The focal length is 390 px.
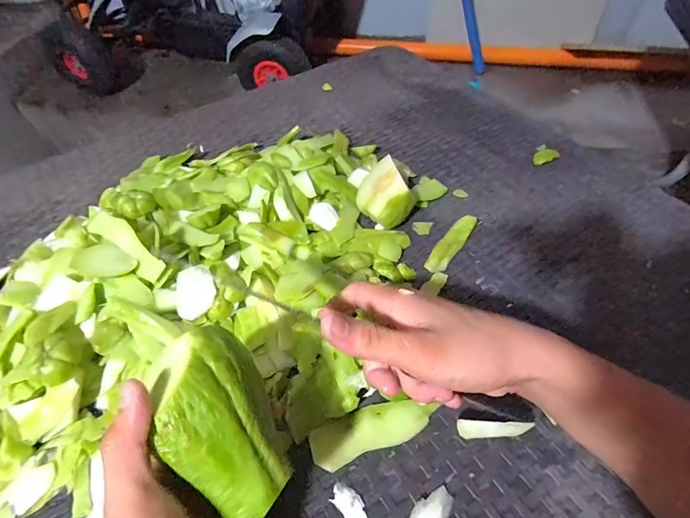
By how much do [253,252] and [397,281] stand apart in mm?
159

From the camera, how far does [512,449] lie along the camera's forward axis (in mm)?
318

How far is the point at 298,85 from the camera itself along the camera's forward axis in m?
0.67

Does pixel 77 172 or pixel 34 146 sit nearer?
pixel 77 172

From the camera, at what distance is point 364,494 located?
0.30 meters

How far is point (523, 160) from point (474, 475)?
16.27 inches

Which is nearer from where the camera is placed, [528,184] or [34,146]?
[528,184]

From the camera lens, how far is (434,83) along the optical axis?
682mm

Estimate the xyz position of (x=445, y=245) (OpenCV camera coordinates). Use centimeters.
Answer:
(11.4, -1.5, 44.8)

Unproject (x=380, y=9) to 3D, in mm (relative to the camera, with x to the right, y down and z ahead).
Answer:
(136, -959, 1516)

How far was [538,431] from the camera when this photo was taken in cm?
32.3

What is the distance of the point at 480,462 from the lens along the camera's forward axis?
12.36 inches

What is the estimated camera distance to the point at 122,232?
1.250 feet

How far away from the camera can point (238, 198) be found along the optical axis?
459 mm

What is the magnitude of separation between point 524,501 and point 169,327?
328 millimetres

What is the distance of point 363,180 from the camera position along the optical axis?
0.49 m

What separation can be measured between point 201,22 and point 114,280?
54.37 inches

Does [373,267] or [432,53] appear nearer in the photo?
[373,267]

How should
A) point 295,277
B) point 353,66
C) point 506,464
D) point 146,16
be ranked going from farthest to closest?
1. point 146,16
2. point 353,66
3. point 295,277
4. point 506,464

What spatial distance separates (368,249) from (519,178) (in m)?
0.24

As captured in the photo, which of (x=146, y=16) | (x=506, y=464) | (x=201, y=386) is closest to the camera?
(x=201, y=386)

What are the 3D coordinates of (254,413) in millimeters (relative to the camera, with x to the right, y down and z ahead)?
(-53, 91, 232)

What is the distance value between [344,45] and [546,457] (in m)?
1.54
